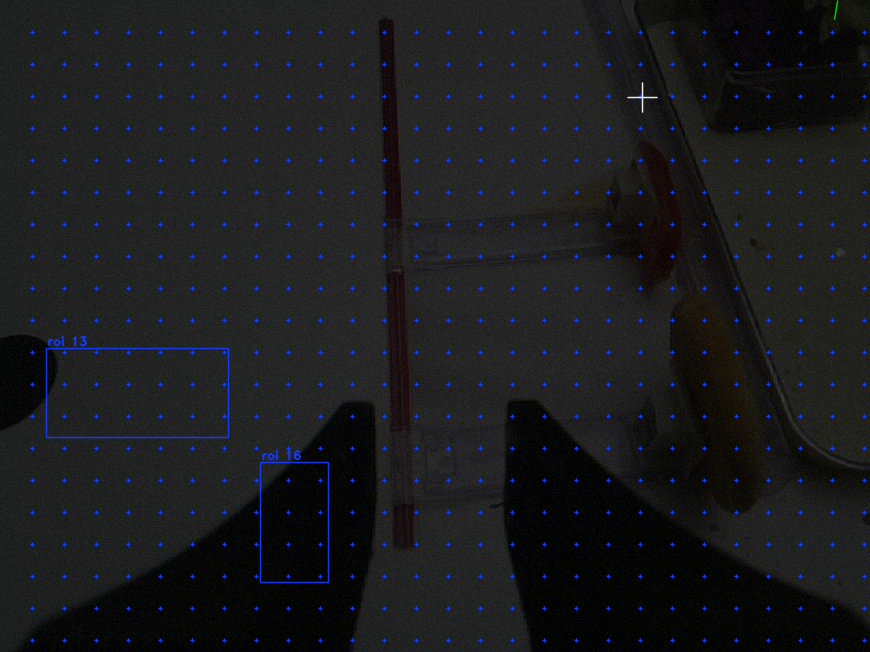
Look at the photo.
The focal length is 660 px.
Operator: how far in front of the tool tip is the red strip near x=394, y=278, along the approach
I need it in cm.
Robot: 26.9 cm
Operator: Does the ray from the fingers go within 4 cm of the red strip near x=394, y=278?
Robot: nope
